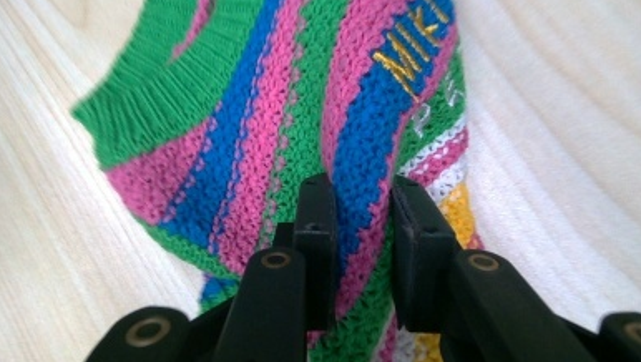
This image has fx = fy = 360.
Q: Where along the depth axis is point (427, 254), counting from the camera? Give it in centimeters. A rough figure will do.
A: 7 cm
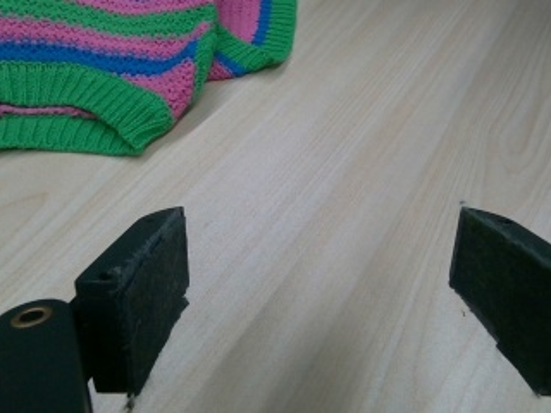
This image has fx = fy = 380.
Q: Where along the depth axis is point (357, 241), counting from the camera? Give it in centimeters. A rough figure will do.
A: 16 cm
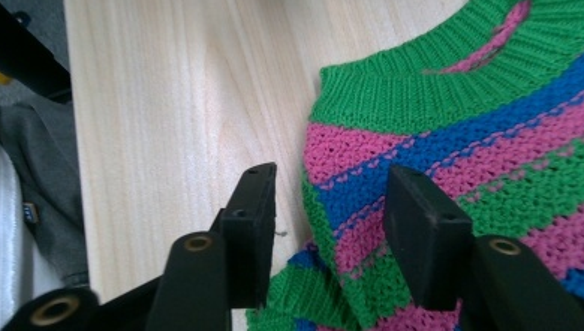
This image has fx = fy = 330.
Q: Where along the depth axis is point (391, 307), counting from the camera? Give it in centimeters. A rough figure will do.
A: 9 cm
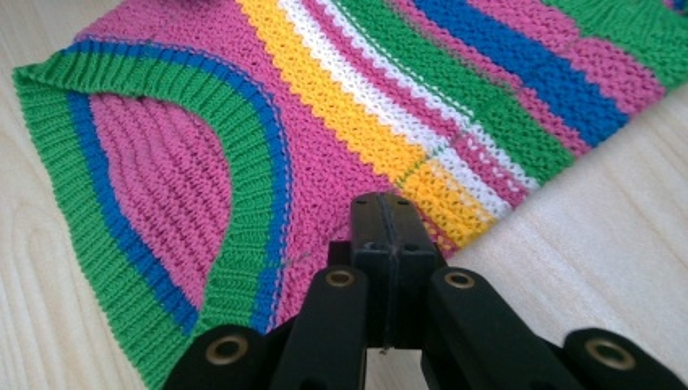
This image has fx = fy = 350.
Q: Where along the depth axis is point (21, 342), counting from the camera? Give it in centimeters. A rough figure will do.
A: 13 cm
